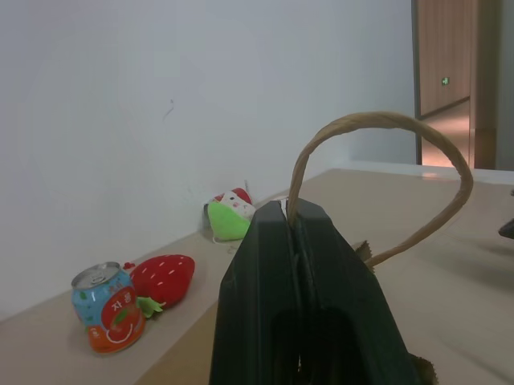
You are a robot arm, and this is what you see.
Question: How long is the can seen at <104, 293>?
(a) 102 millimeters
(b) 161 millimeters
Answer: a

